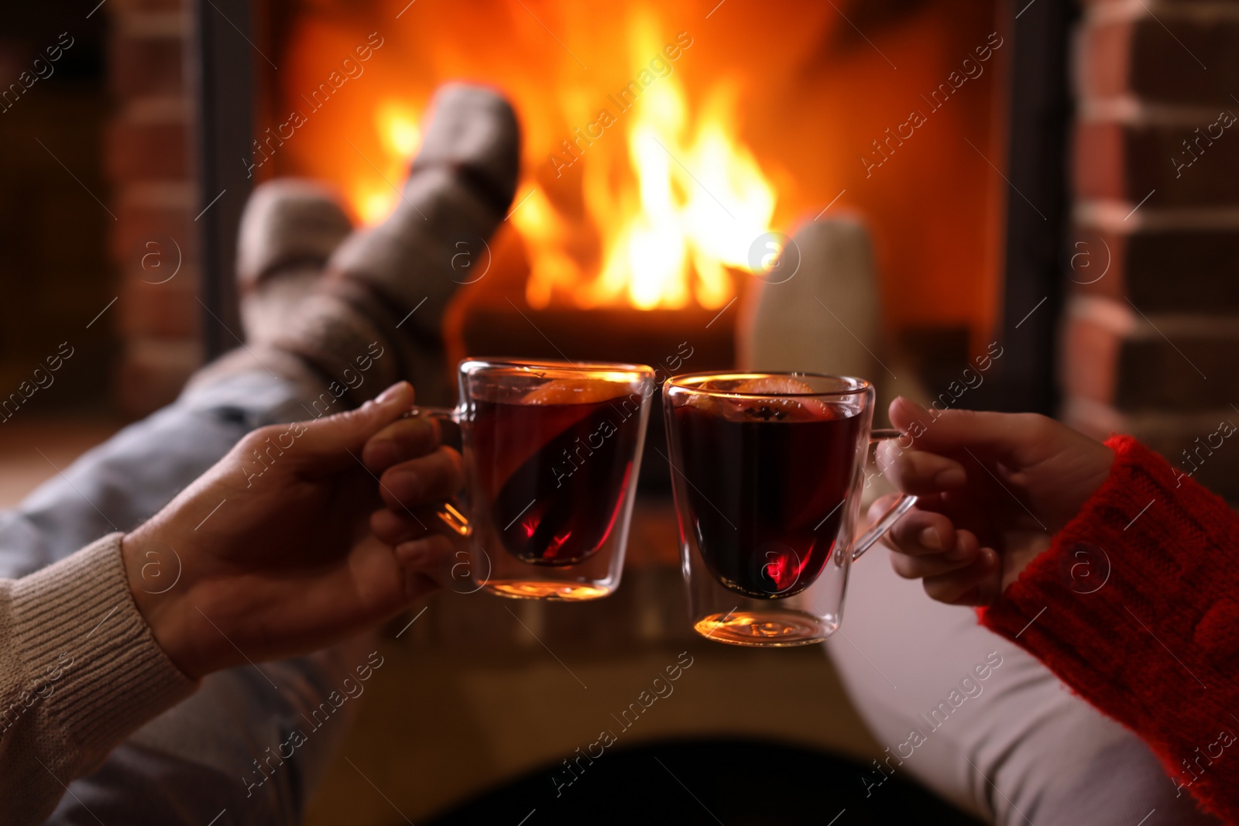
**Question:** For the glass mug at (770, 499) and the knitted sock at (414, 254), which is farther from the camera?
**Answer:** the knitted sock

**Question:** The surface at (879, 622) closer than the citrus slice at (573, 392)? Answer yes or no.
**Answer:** no

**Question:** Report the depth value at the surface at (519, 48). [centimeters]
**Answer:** around 121.7 cm

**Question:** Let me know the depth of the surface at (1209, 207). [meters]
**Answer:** around 1.076 m

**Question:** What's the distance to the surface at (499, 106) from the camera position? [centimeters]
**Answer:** around 118.1 cm

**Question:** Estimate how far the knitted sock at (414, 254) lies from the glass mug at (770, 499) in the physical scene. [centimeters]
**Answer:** around 59.0 cm

